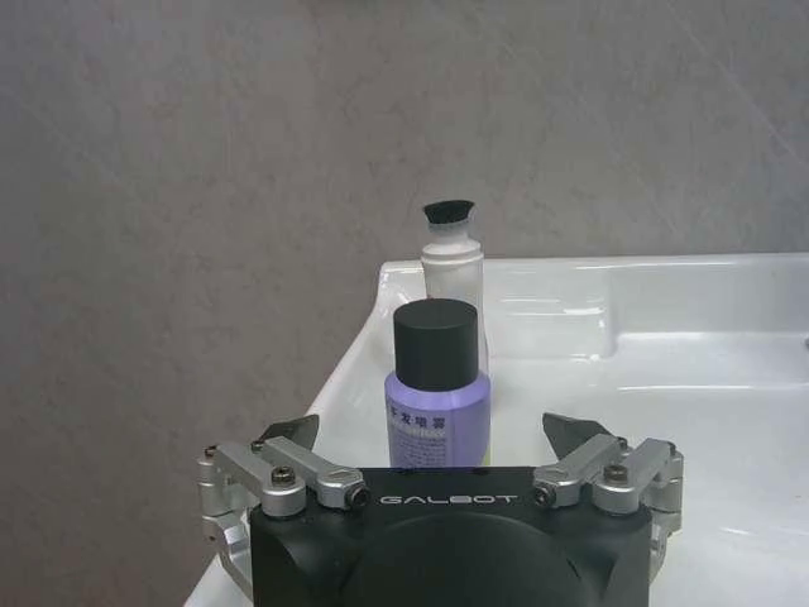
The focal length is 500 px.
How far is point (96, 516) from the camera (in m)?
0.679
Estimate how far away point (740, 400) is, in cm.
35.6
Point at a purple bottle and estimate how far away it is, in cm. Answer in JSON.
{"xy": [436, 393], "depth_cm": 18.6}
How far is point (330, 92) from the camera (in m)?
0.447
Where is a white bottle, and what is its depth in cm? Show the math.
Pixel: (451, 261)
Edge pixels: (426, 287), (483, 285)
Span in the image = sqrt((483 - 426)^2 + (287 - 285)^2) = 57 px
Physical span: about 3.5 cm
Depth = focal length * physical span / span in the image = 500 * 3.5 / 57 = 30.7 cm
